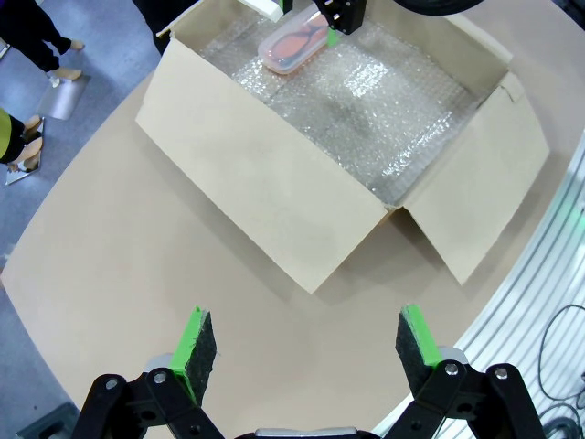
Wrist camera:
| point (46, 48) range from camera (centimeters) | 125.8 |
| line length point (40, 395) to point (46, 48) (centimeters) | 194.1 |
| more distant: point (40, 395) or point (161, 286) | point (40, 395) |
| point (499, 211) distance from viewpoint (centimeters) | 32.8 |
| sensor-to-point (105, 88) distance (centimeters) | 155.2 |
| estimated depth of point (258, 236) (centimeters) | 35.8 |
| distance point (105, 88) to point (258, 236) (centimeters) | 174.9 |
